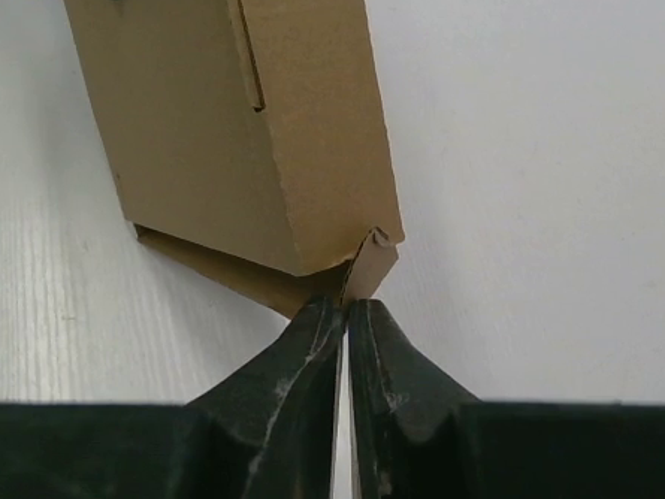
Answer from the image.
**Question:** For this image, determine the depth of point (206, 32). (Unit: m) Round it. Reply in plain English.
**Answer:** 0.15 metres or so.

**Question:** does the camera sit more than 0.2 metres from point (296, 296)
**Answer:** Nope.

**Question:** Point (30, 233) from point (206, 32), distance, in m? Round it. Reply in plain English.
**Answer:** They're about 0.21 metres apart.

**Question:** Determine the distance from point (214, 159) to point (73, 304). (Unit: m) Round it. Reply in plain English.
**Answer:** Somewhere around 0.17 metres.

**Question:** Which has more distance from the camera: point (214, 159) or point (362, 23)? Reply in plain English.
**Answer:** My answer is point (214, 159).

